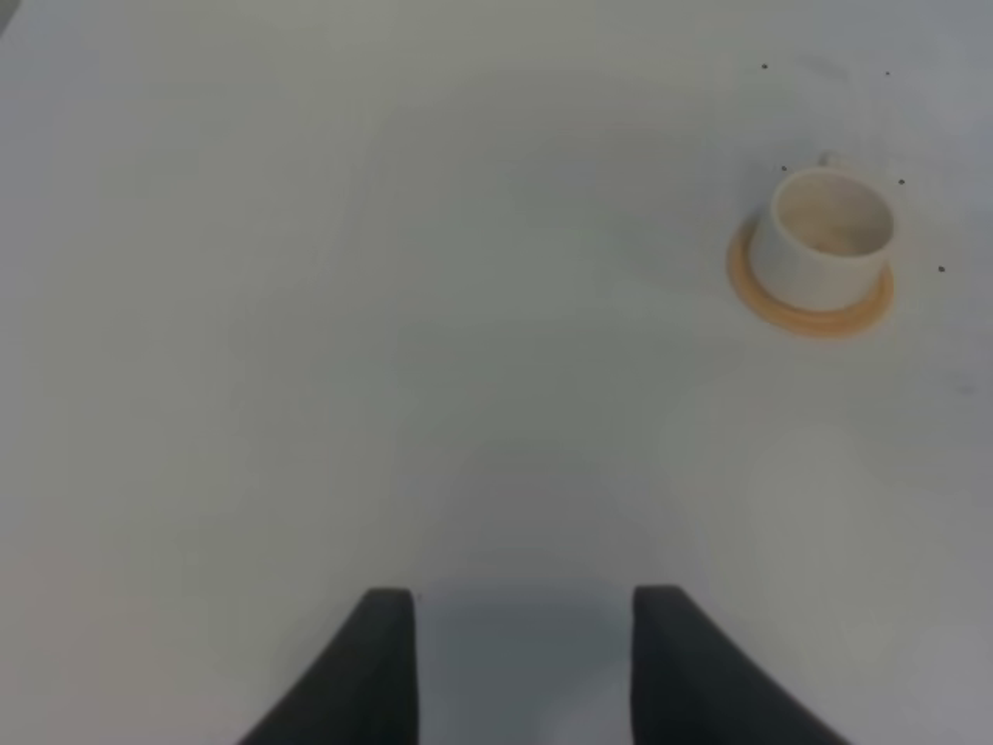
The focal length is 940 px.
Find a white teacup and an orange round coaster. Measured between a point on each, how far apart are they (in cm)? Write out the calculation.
White teacup: at (823, 244), depth: about 41.6 cm
Orange round coaster: at (832, 325), depth: about 40.9 cm
Difference in the image plane: about 3.6 cm
Depth difference = 41.6 - 40.9 = 0.7 cm
Distance = sqrt(difference in the image plane^2 + depth difference^2) = sqrt(3.6^2 + 0.7^2) = 3.7 cm
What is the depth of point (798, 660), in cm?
33.4
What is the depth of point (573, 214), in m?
0.443
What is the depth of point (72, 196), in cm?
44.6
